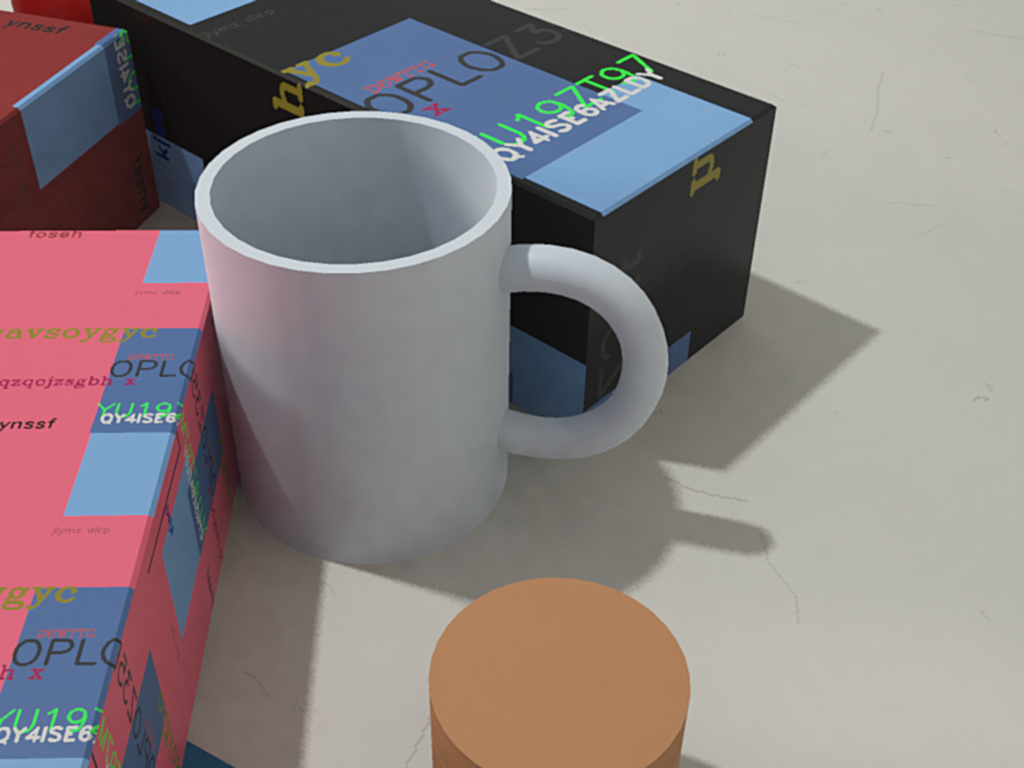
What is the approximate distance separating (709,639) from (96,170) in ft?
0.740

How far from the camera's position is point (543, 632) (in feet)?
0.740

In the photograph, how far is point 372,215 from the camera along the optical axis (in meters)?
0.308

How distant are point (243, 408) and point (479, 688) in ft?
0.313

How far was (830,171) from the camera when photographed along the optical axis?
0.438 m

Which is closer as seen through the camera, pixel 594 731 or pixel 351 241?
pixel 594 731

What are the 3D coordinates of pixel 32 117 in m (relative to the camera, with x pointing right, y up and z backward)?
(-0.129, 0.072, -0.341)

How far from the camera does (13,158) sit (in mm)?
337

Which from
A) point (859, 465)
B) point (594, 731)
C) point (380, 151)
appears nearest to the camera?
point (594, 731)

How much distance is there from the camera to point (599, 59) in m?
0.347

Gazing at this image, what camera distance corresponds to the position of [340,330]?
0.825 feet

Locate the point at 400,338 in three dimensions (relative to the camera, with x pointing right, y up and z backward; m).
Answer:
(-0.022, 0.009, -0.255)

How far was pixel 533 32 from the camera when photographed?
0.360 m

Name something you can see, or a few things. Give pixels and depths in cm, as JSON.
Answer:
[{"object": "mug", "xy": [392, 345], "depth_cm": 25.5}]

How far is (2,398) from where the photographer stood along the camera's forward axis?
0.254m

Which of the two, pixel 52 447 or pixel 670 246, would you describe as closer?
pixel 52 447

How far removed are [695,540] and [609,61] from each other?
0.134 metres

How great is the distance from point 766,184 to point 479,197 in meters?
0.173
